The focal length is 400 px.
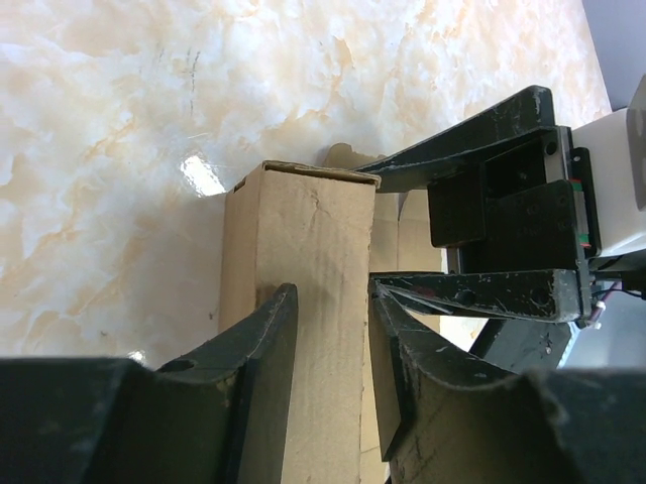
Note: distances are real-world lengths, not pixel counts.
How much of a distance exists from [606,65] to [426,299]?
586 millimetres

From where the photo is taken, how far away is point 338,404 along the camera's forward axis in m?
0.161

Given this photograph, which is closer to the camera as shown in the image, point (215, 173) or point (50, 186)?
point (50, 186)

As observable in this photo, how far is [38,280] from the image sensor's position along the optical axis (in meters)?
0.177

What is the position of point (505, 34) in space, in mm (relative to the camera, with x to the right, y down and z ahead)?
(184, -217, 407)

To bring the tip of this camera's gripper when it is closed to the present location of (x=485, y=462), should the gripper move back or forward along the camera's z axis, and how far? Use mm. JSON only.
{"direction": "back", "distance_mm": 108}

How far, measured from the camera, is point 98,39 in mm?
191

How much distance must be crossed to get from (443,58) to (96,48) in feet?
0.901

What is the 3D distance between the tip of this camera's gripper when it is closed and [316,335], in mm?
21

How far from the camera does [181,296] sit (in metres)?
0.214

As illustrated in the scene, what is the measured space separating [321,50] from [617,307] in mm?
561

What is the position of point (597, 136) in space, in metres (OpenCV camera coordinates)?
(0.119, -0.047, 0.173)

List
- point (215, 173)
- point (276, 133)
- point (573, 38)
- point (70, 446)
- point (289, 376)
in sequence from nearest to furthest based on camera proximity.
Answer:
point (70, 446), point (289, 376), point (215, 173), point (276, 133), point (573, 38)

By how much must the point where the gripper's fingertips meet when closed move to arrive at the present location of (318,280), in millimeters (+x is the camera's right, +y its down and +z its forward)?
(-5, -4, 8)

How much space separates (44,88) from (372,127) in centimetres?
20.2

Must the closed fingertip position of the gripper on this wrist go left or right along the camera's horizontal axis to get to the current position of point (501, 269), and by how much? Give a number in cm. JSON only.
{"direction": "right", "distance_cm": 8.7}

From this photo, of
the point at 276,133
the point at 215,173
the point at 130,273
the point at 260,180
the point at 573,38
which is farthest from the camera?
the point at 573,38

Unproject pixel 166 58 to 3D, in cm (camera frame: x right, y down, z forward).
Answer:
(-8.7, -9.9, 21.0)

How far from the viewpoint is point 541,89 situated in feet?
0.559

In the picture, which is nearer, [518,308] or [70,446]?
[70,446]

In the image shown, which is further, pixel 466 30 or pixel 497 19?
pixel 497 19

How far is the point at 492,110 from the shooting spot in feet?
0.610

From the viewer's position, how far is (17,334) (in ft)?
0.566

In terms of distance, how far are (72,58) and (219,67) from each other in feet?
0.241

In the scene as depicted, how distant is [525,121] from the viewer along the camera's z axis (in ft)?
0.571

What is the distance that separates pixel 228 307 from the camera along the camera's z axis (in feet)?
0.659

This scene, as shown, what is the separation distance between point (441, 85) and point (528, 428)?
0.358 m
